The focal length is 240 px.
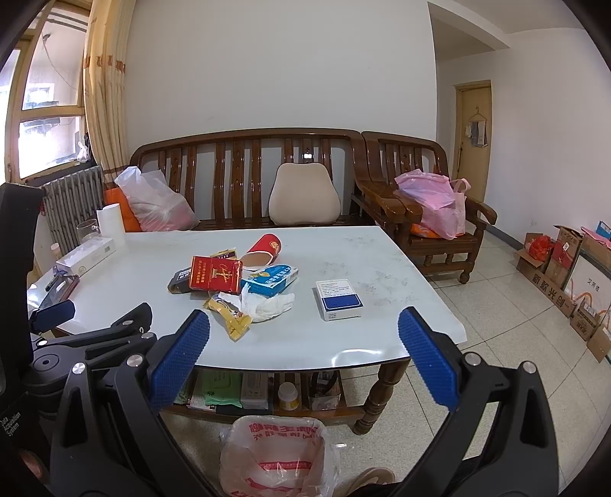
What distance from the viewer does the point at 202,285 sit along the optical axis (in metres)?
0.36

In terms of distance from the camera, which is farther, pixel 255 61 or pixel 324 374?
pixel 255 61

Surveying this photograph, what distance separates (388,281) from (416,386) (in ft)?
1.90

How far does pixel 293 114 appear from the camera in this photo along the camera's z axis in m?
1.39

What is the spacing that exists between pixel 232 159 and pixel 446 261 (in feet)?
4.87

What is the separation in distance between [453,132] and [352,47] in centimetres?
235.9

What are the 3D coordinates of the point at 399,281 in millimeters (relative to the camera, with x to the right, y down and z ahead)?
(186, 70, 438)

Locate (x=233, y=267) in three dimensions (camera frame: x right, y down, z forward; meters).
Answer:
(-0.122, 0.036, 0.379)

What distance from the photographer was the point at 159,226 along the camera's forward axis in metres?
1.03

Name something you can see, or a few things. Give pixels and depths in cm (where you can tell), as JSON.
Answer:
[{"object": "red cigarette carton", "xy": [215, 278], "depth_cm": 36.6}, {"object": "plastic bag", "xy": [279, 454]}, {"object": "crumpled tissue", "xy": [267, 303], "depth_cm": 34.0}, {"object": "tipped red paper cup", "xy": [263, 249], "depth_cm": 45.9}, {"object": "yellow wrapper", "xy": [228, 313], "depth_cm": 30.6}, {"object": "blue-white box", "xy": [271, 281], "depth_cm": 38.1}]

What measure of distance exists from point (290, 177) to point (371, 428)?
1.31 metres

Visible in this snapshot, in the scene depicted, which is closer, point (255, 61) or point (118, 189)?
point (118, 189)

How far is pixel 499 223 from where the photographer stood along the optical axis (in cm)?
203.6

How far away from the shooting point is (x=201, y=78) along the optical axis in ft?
3.94

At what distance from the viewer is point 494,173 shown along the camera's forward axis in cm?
202.3

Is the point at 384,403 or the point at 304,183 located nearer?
the point at 384,403

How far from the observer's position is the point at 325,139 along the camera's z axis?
1.44 metres

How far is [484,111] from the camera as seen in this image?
1934mm
